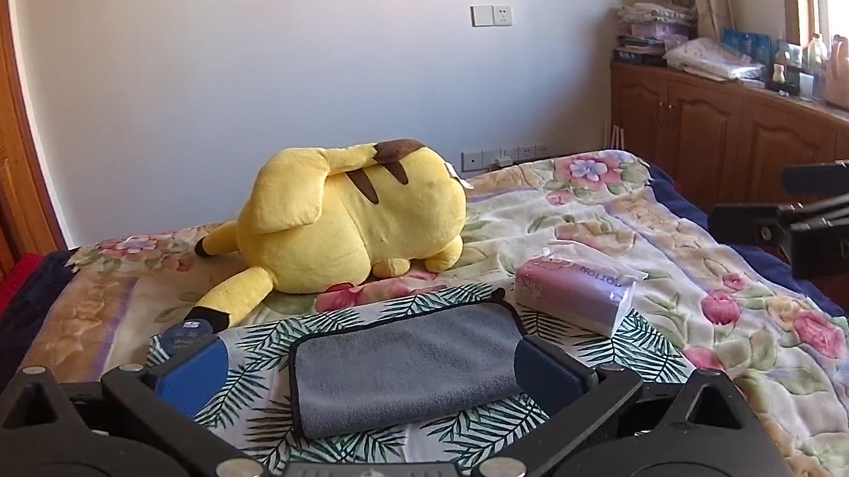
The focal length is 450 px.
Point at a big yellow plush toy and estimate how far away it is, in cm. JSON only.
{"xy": [325, 217], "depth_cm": 69.5}
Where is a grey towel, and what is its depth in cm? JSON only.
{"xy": [441, 363], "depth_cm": 50.5}
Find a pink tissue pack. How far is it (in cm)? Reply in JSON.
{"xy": [574, 285], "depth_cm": 53.5}
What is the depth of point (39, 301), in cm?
65.4
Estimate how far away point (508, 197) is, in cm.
97.9
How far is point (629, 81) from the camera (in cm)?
161.9
